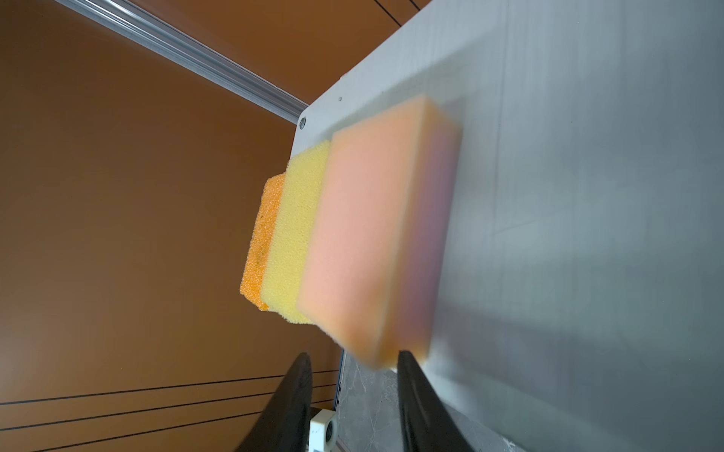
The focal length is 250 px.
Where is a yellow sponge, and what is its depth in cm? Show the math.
Position in the image: (295, 215)
Edge pixels: (285, 318), (302, 152)
Size in pixels = √((302 - 285)² + (318 - 152)²) = 167 px
Physical size ≈ 11.4 cm
Depth = focal length · physical size / size in pixels = 250 · 11.4 / 167 = 17.1 cm
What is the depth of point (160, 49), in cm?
50.5
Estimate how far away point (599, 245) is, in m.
0.07
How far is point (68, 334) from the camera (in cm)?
42.4
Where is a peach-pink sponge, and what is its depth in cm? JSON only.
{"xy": [368, 289], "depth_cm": 10.5}
